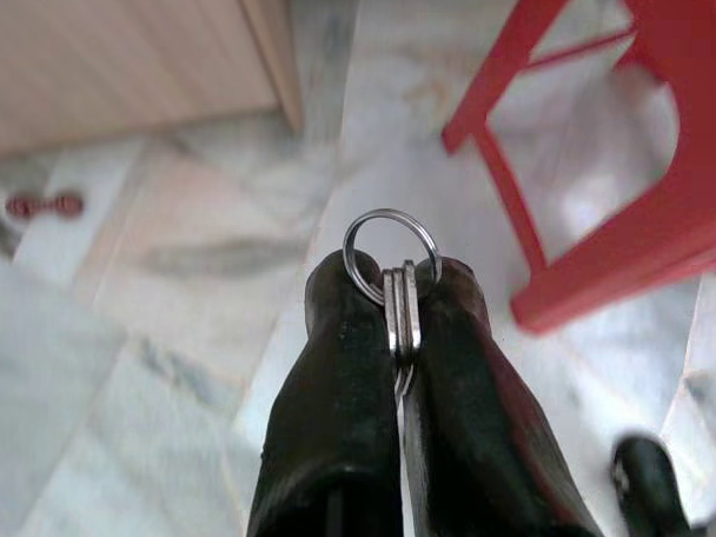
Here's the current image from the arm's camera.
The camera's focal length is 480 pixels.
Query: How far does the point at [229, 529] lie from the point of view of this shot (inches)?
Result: 24.3 in
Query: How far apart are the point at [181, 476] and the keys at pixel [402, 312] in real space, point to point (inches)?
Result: 26.2 in
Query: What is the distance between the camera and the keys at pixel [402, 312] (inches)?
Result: 3.1 in
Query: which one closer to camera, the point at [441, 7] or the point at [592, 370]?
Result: the point at [592, 370]
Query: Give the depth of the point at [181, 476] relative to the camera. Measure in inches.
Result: 25.0 in
